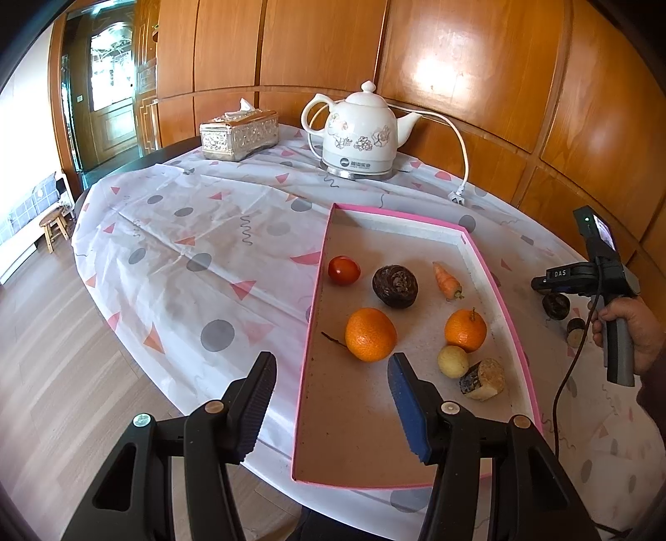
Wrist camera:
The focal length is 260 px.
How much distance separates the camera from point 371,487? A rough figure will do.

Around 111mm.

Which is further into the scene, point 441,321 or point 296,124?

Point 296,124.

Can you tell if point 240,170 is more than 1000mm away from the camera? Reply YES or NO.

NO.

Depth reading at point 347,469? A rough figure will do.

Around 138mm.

Find the depth of point 518,404. A rough figure will do.

Around 163mm.

How far is point 488,386 from where the picture was taken? A rough figure will do.

Around 163mm.

